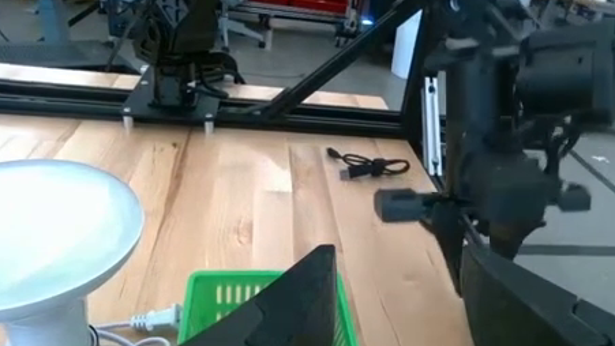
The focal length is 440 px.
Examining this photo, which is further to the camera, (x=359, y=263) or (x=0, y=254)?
(x=359, y=263)

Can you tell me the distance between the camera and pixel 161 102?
657 millimetres

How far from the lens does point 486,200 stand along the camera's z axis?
1.017ft

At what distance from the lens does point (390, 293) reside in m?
0.41

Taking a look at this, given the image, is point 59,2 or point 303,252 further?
point 59,2

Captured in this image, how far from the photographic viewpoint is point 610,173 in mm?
2662

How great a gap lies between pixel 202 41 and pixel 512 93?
0.43m

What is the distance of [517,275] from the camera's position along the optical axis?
0.08 m

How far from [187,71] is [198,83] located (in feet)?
0.14

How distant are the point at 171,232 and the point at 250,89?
1.316 feet

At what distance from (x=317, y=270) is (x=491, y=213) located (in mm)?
257

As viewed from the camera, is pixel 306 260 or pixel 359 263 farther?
pixel 359 263

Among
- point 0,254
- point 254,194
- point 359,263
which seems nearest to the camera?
point 0,254

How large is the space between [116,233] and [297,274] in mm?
146

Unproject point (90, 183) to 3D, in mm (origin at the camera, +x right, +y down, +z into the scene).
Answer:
(-103, 5, 226)

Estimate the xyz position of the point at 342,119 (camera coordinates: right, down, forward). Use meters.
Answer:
(0.060, -0.088, 0.728)

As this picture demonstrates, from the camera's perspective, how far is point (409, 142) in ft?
2.33

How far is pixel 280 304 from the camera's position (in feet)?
0.24

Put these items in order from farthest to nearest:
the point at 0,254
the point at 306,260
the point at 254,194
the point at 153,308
the point at 254,194, the point at 153,308, the point at 0,254, the point at 306,260

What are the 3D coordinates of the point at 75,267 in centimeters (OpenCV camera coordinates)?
(-9.4, 3.9, 19.2)

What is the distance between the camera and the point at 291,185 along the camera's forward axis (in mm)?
564

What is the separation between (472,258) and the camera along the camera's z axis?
0.10m

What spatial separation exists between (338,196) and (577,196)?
0.28 meters
